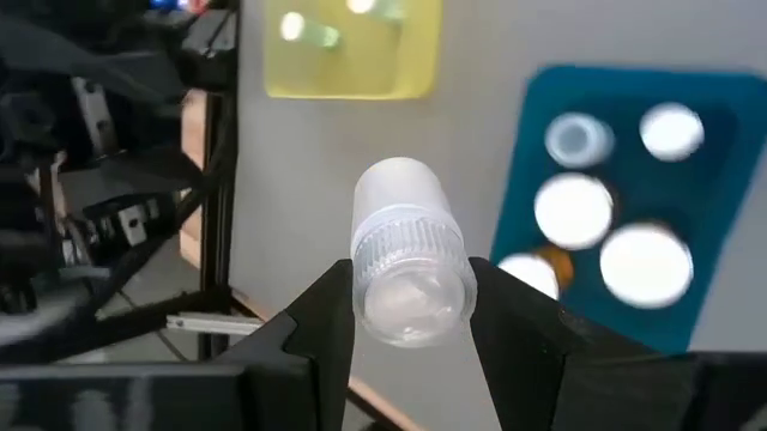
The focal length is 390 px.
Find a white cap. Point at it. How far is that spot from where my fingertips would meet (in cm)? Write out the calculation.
Where the fingertips would meet: pixel (419, 279), depth ≈ 10.9 cm
White cap: pixel (645, 259), depth ≈ 22.6 cm
Forward = object depth - fingertip depth = 22.6 - 10.9 = 11.7 cm
Right of the fingertips ≈ 14.4 cm
Down from the fingertips ≈ 0.8 cm
Total distance = sqrt(forward^2 + right^2 + down^2) = sqrt(11.7^2 + 14.4^2 + 0.8^2) = 18.6 cm
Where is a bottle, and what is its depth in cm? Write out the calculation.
Pixel: (414, 293)
Opposite edges: (351, 255), (463, 249)
Span in pixels = sqrt((463 - 351)^2 + (255 - 249)^2) = 112 px
True span ≈ 2.8 cm
Distance = focal length * true span / span in pixels = 390 * 2.8 / 112 = 9.8 cm
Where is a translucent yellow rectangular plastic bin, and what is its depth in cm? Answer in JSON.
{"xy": [379, 66], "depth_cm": 40.8}
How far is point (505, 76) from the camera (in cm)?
32.8
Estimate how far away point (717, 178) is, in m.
0.243
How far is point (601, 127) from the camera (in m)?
0.244
